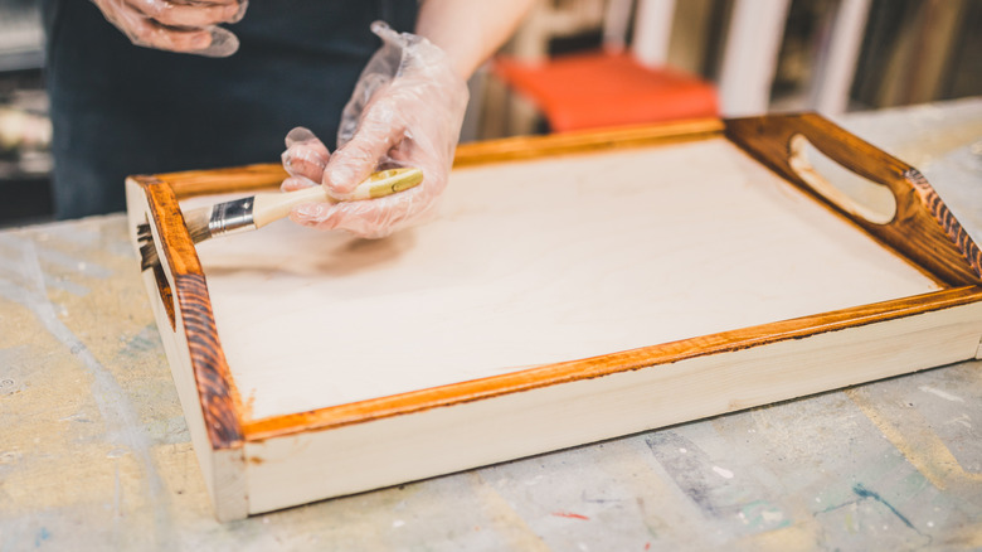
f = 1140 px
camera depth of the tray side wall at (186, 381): 687 mm
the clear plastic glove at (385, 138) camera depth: 806 mm
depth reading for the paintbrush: 768 mm
